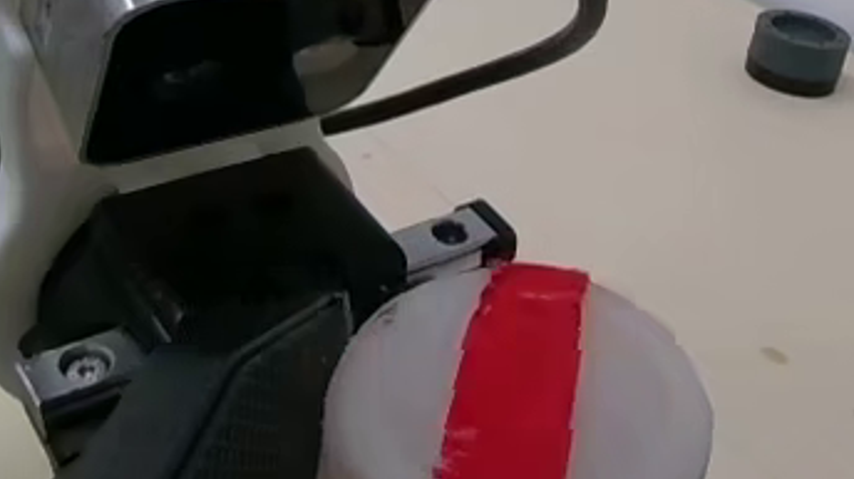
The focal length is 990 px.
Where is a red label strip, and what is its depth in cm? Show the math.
Position in the image: (510, 418)
Edge pixels: (456, 373), (574, 392)
Span in pixels = √((574 − 456)² + (392 − 373)²) = 120 px
Physical span ≈ 1.2 cm
Depth = focal length × physical span ÷ span in pixels = 990 × 1.2 ÷ 120 = 9.9 cm
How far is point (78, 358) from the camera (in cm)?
13.2
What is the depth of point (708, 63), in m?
0.677
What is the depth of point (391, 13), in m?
0.130
